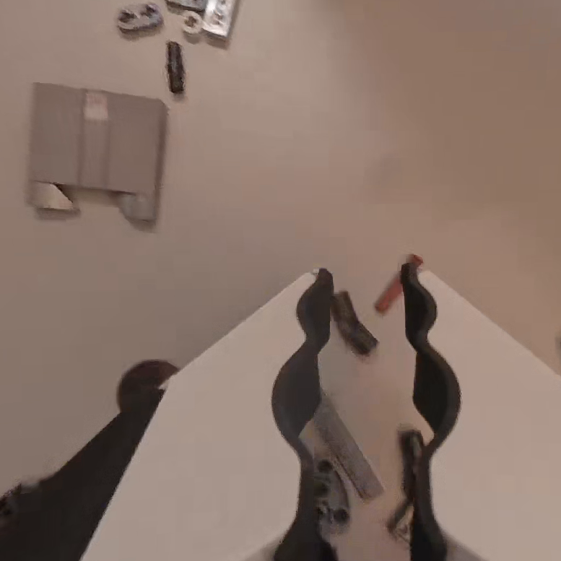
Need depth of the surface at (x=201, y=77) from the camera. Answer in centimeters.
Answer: Roughly 21.9 centimeters.
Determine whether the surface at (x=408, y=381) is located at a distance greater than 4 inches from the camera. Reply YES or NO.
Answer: YES
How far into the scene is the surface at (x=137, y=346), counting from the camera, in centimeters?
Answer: 20.9 centimeters.
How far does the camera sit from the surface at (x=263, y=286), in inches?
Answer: The surface at (x=263, y=286) sits about 8.3 inches away.
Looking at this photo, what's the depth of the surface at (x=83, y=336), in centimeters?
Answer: 21.0 centimeters, roughly.
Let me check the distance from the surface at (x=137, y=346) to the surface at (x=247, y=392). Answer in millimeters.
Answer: About 124 millimeters.
